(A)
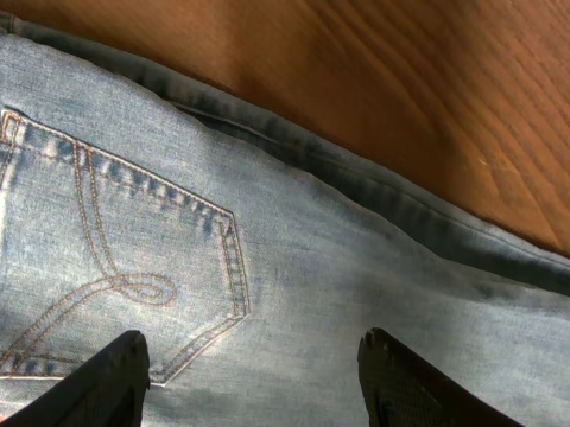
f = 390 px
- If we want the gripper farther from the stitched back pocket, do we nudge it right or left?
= right
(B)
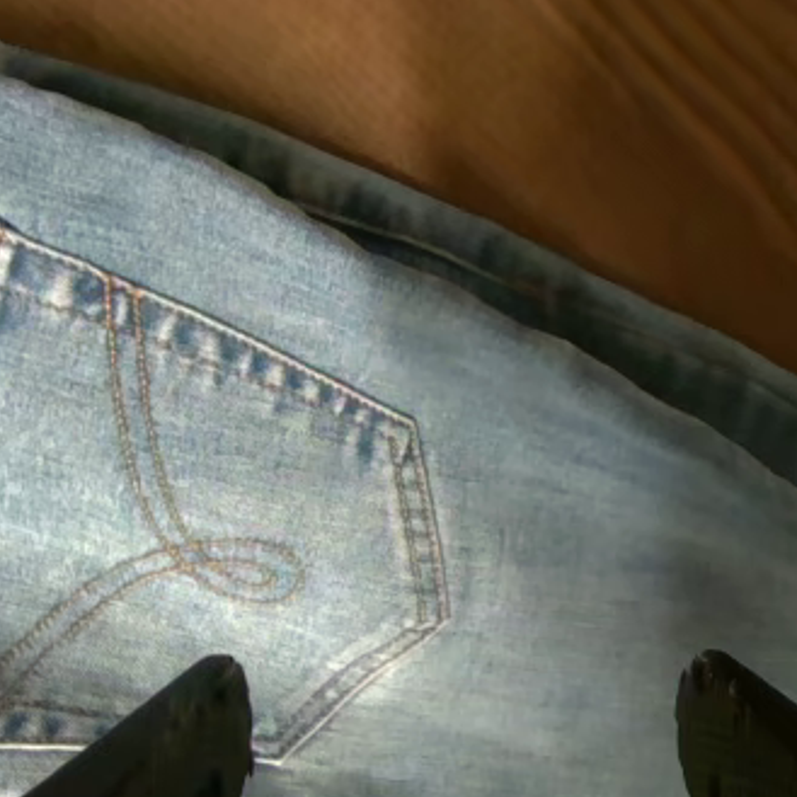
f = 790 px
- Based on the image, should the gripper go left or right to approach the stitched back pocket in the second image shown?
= left
